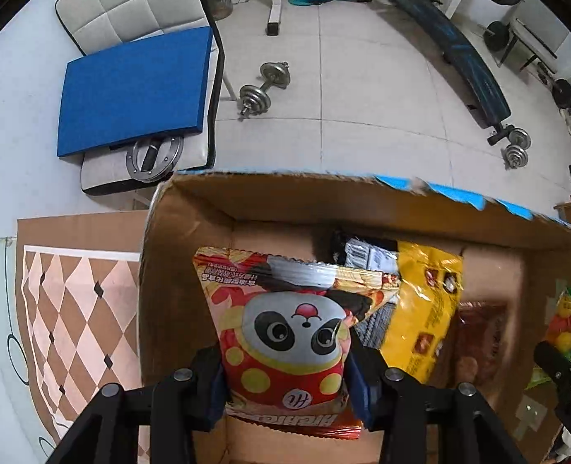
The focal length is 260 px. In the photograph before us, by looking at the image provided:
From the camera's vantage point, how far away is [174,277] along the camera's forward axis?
0.112m

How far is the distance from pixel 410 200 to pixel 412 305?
0.087 m

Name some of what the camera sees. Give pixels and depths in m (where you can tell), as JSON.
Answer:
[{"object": "open cardboard box", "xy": [366, 209], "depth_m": 0.122}, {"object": "panda-print snack bag", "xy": [295, 325], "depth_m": 0.078}, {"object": "diamond-patterned sheet", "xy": [73, 316], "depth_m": 0.200}, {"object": "dumbbell", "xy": [263, 89]}, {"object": "blue mat", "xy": [134, 89], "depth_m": 0.457}]

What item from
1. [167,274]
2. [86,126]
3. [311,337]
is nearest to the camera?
[311,337]

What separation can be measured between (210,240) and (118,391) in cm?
10.4

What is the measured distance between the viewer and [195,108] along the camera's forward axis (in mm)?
469

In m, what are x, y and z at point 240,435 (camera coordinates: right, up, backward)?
(-0.042, -0.188, -0.176)

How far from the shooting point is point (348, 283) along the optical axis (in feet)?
0.300

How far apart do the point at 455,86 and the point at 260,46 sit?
1.142 meters

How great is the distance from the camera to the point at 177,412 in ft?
0.172

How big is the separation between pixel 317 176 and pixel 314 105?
111.2 cm

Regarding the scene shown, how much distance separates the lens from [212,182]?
0.311 feet

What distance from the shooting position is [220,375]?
0.076 m

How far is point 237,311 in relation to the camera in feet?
0.273

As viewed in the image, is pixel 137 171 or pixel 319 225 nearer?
pixel 319 225

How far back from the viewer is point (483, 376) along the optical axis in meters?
0.128

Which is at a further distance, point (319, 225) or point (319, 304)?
point (319, 225)

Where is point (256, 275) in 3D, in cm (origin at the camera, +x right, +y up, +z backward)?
(-1.1, -1.6, -9.1)
